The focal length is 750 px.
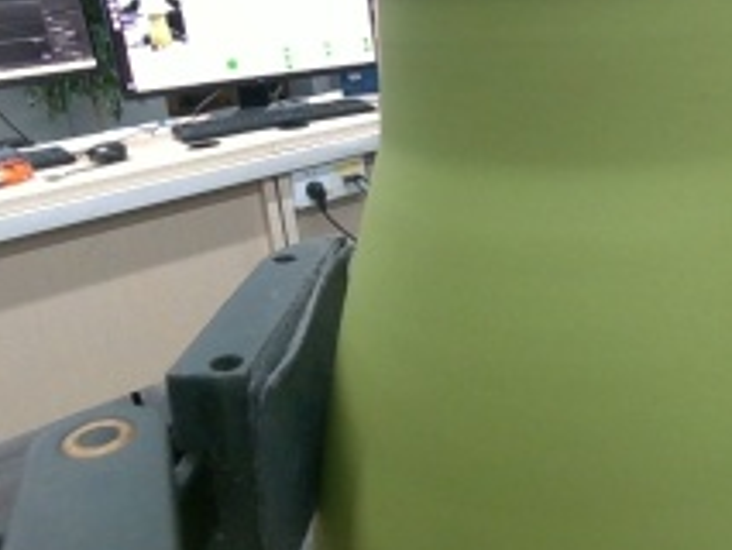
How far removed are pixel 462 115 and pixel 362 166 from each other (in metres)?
1.60

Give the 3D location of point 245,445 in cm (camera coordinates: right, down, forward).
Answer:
(-1.1, 1.6, 7.7)

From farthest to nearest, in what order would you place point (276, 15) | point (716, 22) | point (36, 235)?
point (276, 15) → point (36, 235) → point (716, 22)

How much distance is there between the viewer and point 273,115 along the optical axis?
1.75 m

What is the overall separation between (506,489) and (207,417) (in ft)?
0.10

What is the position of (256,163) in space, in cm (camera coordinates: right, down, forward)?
(-20.5, -21.9, 150.3)

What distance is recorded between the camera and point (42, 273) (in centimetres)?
140.4

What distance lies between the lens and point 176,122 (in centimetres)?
185.1

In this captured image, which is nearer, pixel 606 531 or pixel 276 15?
pixel 606 531

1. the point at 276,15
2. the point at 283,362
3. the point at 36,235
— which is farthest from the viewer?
the point at 276,15

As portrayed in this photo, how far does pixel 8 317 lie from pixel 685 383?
4.832ft

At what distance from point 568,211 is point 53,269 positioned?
1.45m

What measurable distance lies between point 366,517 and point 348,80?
200.0cm

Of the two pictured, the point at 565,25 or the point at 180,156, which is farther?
the point at 180,156

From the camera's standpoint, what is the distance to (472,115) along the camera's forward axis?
0.07 metres

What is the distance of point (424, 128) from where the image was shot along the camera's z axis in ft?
0.23

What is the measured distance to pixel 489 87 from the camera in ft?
0.21

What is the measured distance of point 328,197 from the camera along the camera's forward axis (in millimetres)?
1626

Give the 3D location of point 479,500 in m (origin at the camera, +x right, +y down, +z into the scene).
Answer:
(0.011, 0.021, 0.071)

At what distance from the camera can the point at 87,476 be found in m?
0.07

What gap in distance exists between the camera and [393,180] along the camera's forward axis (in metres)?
0.08

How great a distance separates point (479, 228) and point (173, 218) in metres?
1.47

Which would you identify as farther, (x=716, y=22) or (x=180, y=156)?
(x=180, y=156)
